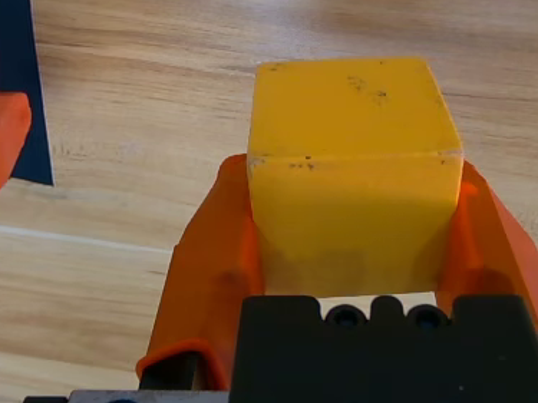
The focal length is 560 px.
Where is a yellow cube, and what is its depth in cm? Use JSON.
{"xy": [356, 152], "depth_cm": 11.1}
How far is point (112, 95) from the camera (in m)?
0.224
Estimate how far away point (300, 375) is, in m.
0.071
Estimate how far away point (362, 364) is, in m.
0.072
